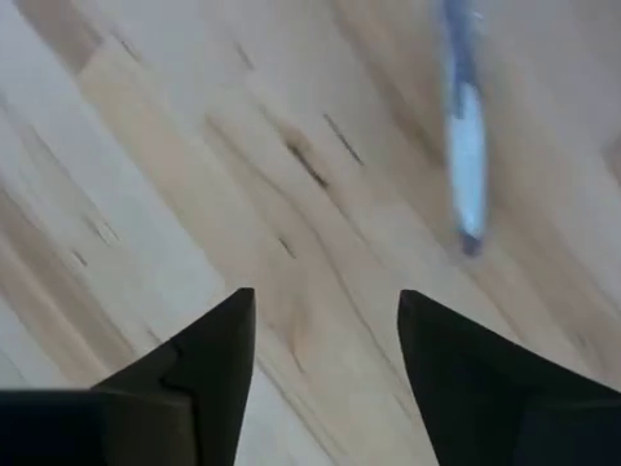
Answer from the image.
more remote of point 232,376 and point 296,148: point 296,148
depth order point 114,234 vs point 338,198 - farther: point 114,234
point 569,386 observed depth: 2.5 inches
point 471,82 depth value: 6.7 inches
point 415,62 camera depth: 6.8 inches
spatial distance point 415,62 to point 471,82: 0.9 inches
